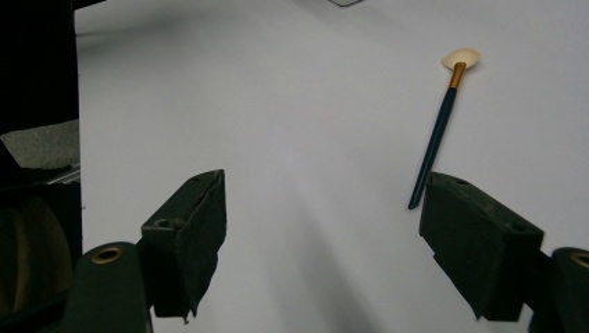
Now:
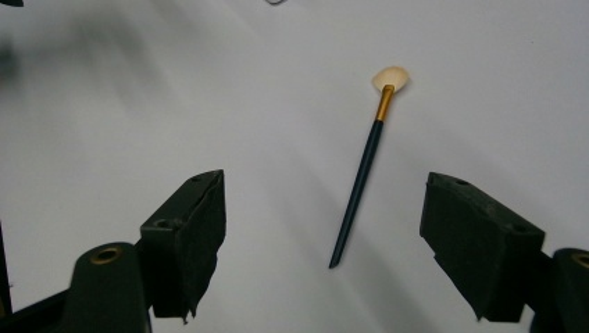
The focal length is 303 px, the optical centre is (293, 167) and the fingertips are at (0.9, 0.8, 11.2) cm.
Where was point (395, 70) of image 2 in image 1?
[466, 51]
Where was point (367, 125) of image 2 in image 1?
[438, 95]
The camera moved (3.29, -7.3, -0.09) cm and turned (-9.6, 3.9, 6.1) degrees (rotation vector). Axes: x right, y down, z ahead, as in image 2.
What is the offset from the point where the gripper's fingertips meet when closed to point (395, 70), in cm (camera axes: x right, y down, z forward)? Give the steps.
Match in image 1: (466, 51)
Lens distortion: small
Without the rotation = (466, 51) rotated by (9.6, -3.9, -6.1) degrees = (437, -24)
Disparity in y = -24 - 70 = -94 px
Pixels from centre = -24 - 167 = -191 px
Depth = (focal length * move down - pixels from centre * move ahead) / disparity = (303 * (-7.3) - (-191) * (-0.09)) / (-94) = (-2211.9 - 17.19) / (-94) = -2229.09 / (-94) = 23.7 cm
Right of the camera = (x - centre x) * depth / focal length = (395 - 293) * 23.7 / 303 = 8.0 cm
Down from the camera = (y - centre y) * depth / focal length = (70 - 167) * 23.7 / 303 = -7.6 cm
From the fingertips = (right, down, depth) - fingertips = (8.0, -7.6, 23.7) - (0.9, 0.8, 11.2) = (7.1, -8.4, 12.5) cm
Is that point where the fingertips would close? no
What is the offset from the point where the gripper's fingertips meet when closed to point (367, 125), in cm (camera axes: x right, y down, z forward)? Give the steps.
Match in image 1: (438, 95)
Lens distortion: small
Without the rotation = (438, 95) rotated by (9.6, -3.9, -6.1) degrees = (410, 27)
Disparity in y = 27 - 125 = -98 px
Pixels from centre = 27 - 167 = -140 px
Depth = (focal length * move down - pixels from centre * move ahead) / disparity = (303 * (-7.3) - (-140) * (-0.09)) / (-98) = (-2211.9 - 12.6) / (-98) = -2224.5 / (-98) = 22.7 cm
Right of the camera = (x - centre x) * depth / focal length = (367 - 293) * 22.7 / 303 = 5.5 cm
Down from the camera = (y - centre y) * depth / focal length = (125 - 167) * 22.7 / 303 = -3.1 cm
From the fingertips = (right, down, depth) - fingertips = (5.5, -3.1, 22.7) - (0.9, 0.8, 11.2) = (4.6, -3.9, 11.5) cm
Is that point where the fingertips would close? no
